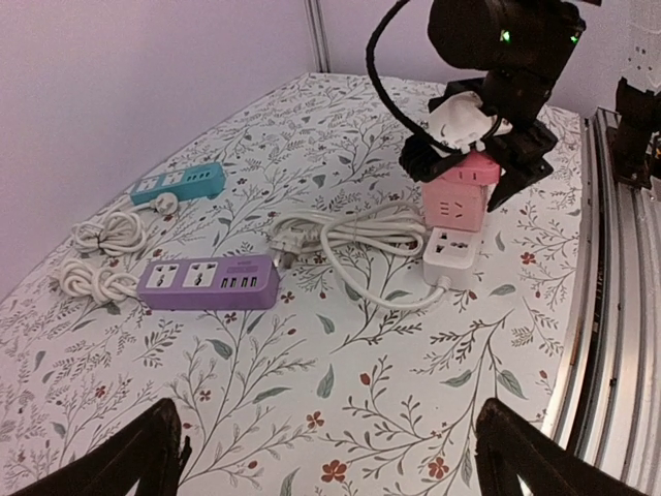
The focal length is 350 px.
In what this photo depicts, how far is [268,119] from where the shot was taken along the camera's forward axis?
692 millimetres

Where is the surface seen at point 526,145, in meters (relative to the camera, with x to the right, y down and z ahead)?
(0.165, -0.081, 0.254)

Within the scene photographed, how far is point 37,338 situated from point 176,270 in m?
0.245

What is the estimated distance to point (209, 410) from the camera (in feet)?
0.897

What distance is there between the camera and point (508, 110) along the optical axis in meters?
0.250

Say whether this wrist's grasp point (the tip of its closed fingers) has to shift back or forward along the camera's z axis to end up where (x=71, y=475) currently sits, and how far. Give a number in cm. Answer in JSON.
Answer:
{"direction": "back", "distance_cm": 4.4}

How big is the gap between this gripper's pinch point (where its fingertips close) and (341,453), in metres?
0.179

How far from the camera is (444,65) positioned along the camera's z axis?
75.3cm

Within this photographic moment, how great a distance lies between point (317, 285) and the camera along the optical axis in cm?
36.0

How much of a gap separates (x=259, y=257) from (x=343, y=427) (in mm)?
187

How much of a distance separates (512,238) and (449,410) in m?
0.215

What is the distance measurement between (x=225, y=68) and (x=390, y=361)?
0.687 m

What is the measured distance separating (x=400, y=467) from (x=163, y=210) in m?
0.455

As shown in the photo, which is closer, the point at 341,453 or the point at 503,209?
the point at 341,453

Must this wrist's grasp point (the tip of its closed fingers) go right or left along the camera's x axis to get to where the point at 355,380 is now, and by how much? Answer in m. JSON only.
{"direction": "right", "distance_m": 0.024}

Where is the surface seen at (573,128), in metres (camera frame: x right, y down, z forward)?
(0.464, -0.215, 0.529)

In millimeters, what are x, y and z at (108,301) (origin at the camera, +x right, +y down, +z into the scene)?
(-278, 74, 386)

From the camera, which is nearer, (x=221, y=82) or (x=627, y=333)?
(x=627, y=333)

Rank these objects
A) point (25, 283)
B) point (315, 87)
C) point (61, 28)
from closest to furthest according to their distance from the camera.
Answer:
point (61, 28), point (25, 283), point (315, 87)

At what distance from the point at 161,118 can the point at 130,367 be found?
1.602 feet

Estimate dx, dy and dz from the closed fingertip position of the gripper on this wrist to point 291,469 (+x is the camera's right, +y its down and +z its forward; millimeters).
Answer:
(-27, 120, 138)

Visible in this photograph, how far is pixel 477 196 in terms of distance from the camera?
0.314 metres

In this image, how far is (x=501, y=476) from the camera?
0.250ft

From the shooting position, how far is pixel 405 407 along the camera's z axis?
0.838ft

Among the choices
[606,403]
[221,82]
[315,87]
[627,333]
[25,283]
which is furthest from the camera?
[315,87]

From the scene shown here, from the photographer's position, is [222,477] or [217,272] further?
[217,272]

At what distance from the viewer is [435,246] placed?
1.106ft
